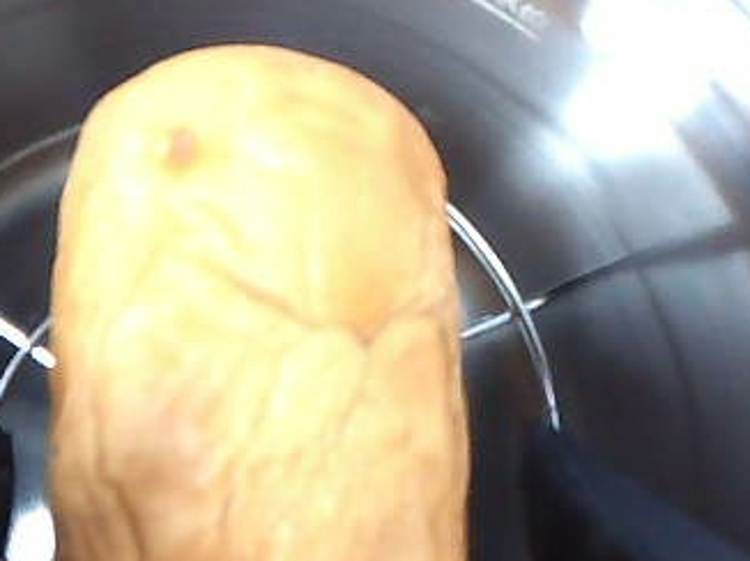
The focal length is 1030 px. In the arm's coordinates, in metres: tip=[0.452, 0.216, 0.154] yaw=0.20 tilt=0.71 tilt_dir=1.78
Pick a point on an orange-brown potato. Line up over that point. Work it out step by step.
Orange-brown potato: pixel (261, 401)
Where the gripper would land: (273, 459)
Offset right in the picture ≈ -0.001 m
Offset up in the picture ≈ 0.003 m
Picture right, in the arm's axes = (cos(yaw), sin(yaw)) = (cos(0.20), sin(0.20)) = (0.980, 0.199)
Picture up, in the arm's axes = (-sin(yaw), cos(yaw)) = (-0.199, 0.980)
Move = offset right × picture right + offset up × picture up = -0.001 × (0.980, 0.199) + 0.003 × (-0.199, 0.980) = (-0.002, 0.003) m
Target = tip + move = (0.452, 0.216) + (-0.002, 0.003) = (0.450, 0.219) m
Distance to move = √((-0.002)² + 0.003²) = 0.004 m
Lined up before moving (within 0.02 m)? 0.004 < 0.02, so yes
